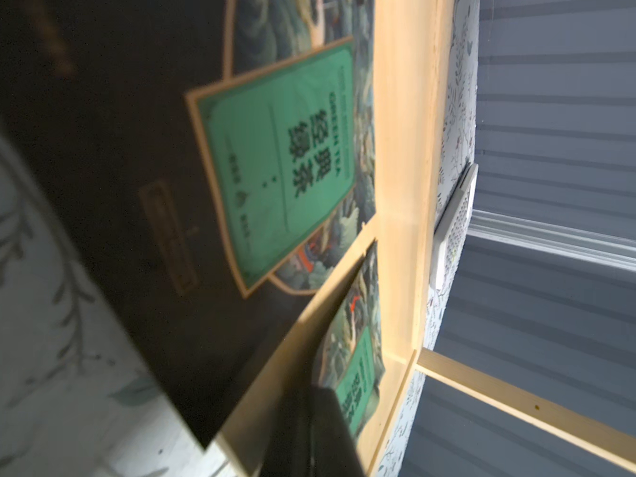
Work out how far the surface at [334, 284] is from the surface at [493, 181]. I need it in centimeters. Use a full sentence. In the real scene, the surface at [334, 284] and the surface at [493, 181] are separated by 57.8 centimetres, point to point.
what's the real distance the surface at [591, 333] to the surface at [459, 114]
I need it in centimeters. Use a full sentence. The surface at [591, 333] and the surface at [459, 114] are 46.9 centimetres apart.
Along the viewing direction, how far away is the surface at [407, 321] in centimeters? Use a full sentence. In this image, the depth of the surface at [407, 321] is roughly 23.2 centimetres.
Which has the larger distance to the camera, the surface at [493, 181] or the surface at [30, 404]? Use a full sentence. Checking the surface at [493, 181] against the surface at [30, 404], the farther from the camera turns out to be the surface at [493, 181].
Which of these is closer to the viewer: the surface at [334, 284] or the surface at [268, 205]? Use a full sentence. Comparing the surface at [334, 284] and the surface at [268, 205], the smaller distance from the camera belongs to the surface at [268, 205].
